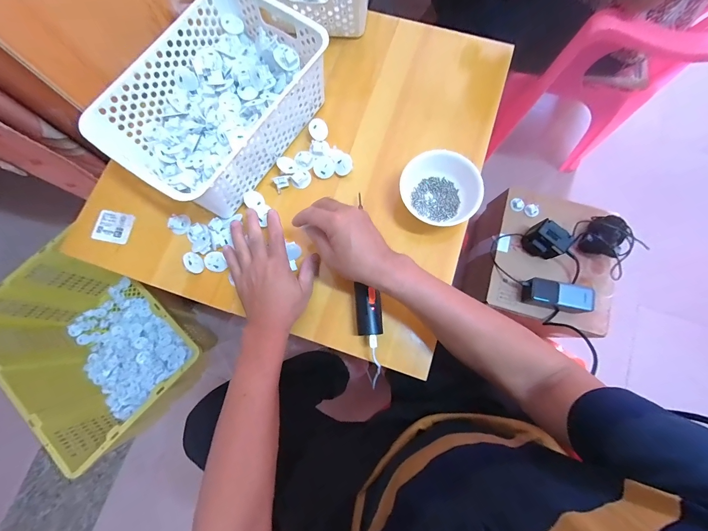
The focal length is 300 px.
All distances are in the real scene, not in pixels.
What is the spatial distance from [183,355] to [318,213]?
27.53 inches

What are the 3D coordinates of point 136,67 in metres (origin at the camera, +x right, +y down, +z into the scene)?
(-0.301, -0.274, 0.421)

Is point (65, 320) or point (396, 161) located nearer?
point (396, 161)

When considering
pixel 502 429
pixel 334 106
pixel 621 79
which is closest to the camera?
pixel 502 429

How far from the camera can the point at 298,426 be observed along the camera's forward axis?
544 mm

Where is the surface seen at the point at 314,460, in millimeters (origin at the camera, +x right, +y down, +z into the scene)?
(-68, 337, 525)

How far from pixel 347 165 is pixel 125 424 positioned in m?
0.721

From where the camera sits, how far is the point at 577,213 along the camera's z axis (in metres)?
0.738

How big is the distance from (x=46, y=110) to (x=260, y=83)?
1.295ft

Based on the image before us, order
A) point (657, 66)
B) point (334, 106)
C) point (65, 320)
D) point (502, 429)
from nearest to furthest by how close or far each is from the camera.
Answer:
point (502, 429) → point (334, 106) → point (657, 66) → point (65, 320)

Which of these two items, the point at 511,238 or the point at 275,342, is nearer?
the point at 275,342

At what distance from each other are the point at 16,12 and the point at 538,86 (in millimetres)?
946

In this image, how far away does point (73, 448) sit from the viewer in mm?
662

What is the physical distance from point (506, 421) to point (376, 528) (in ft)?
0.736

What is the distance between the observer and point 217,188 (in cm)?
39.7

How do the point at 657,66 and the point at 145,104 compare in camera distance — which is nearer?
the point at 145,104

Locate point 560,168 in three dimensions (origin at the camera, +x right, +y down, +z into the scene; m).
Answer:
(0.684, -0.320, 1.008)

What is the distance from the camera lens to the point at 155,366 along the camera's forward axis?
0.817m

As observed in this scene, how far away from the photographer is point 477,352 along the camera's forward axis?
34.6 centimetres

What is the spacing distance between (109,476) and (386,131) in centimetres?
115.9

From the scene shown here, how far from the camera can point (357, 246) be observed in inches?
13.95

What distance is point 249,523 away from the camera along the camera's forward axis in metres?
0.305

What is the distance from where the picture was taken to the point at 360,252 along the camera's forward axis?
35.4 cm
